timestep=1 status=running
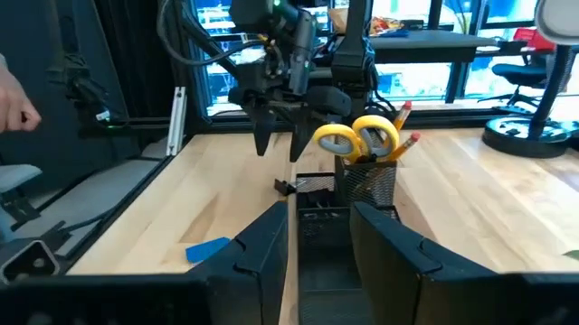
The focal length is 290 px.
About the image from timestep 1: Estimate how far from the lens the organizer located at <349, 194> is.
30.5 centimetres.
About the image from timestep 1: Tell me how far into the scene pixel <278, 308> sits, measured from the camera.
8.6 centimetres.
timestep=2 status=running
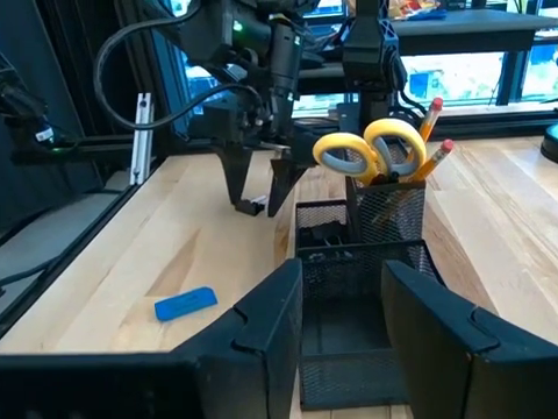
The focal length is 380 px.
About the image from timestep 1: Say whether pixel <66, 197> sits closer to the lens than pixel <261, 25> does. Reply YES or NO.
NO.
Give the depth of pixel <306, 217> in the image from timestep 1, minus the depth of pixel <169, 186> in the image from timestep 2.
-25.0 centimetres.
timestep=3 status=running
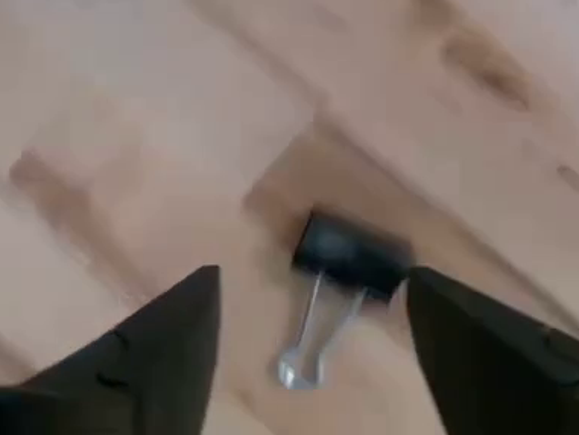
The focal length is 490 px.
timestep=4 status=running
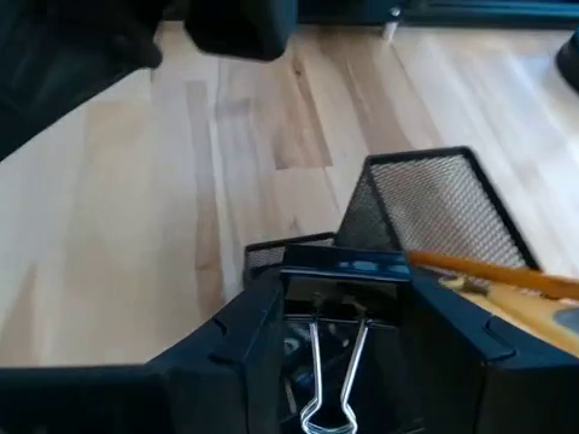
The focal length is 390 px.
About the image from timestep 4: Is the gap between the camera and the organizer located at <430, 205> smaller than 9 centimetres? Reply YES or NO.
NO.
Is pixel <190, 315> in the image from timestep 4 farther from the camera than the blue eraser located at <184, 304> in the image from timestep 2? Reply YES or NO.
NO.
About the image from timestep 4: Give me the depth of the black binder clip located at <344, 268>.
9.4 centimetres.
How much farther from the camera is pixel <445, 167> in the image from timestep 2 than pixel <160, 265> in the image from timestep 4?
28.4 centimetres.
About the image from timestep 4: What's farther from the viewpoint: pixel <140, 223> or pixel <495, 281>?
Pixel <140, 223>.
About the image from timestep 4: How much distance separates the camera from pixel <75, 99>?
11.0 centimetres.
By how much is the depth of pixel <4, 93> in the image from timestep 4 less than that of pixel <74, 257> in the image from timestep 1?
21.1 centimetres.
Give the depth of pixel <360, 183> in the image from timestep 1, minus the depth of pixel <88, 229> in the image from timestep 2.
-17.4 centimetres.
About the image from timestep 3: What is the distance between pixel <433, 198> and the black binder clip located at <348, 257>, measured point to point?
3.3 centimetres.
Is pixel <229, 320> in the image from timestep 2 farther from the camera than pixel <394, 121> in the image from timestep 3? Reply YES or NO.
NO.
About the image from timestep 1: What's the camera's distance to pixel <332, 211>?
30.5 centimetres.
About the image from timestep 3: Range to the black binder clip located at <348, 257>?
15.2 centimetres.
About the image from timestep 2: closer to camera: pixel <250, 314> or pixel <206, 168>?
Pixel <250, 314>.
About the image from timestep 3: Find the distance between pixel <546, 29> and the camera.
14.8 centimetres.
